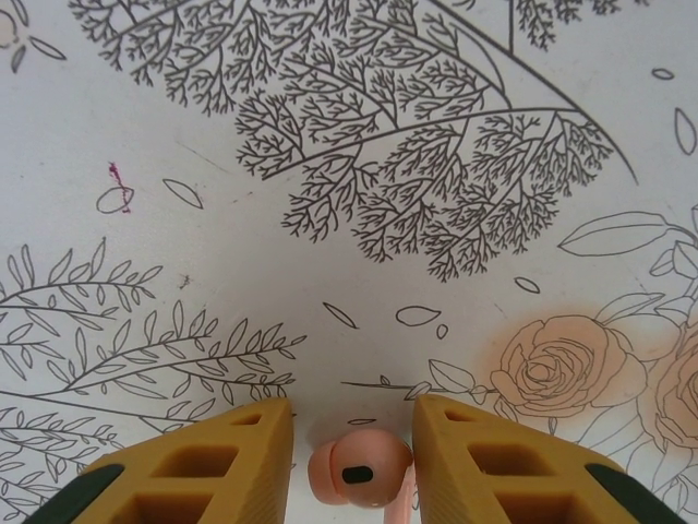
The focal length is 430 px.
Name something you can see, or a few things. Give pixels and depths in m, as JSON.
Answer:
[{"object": "earbud", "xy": [360, 472], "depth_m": 0.086}]

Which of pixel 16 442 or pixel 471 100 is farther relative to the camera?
pixel 16 442

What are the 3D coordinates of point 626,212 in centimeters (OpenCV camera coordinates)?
(5.2, -0.9, 7.9)

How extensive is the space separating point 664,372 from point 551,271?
3.8 cm

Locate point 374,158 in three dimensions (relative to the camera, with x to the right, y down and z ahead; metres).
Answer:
(0.004, -0.018, 0.074)

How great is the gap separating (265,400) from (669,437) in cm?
9.3

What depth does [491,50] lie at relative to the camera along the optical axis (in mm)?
69

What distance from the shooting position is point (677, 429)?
0.099 metres

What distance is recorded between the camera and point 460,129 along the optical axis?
73 millimetres

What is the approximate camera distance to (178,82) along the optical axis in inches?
2.71

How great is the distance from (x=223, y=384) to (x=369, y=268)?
40 millimetres

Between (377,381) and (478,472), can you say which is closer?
(478,472)

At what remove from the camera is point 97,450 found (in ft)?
0.311

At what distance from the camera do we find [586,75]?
71mm

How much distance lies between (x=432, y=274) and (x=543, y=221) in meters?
0.023

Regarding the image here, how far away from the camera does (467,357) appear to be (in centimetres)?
8.9

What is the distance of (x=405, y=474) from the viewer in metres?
0.090
